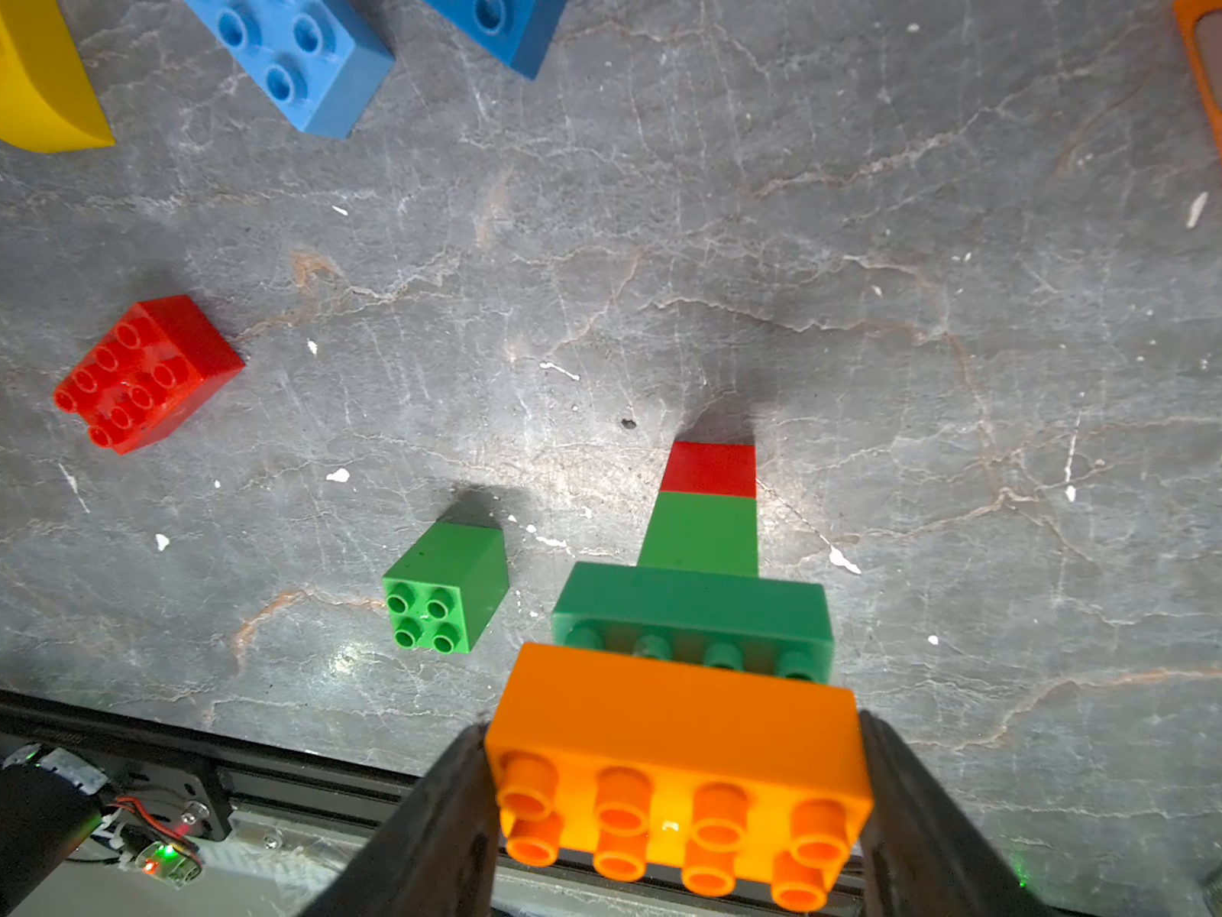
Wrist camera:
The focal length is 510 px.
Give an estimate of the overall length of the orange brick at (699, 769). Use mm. roughly 62mm
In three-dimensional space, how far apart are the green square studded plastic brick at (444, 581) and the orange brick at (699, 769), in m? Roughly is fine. roughly 0.15m
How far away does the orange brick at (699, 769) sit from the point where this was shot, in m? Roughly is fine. roughly 0.08m
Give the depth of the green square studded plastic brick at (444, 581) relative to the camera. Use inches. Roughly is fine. roughly 8in
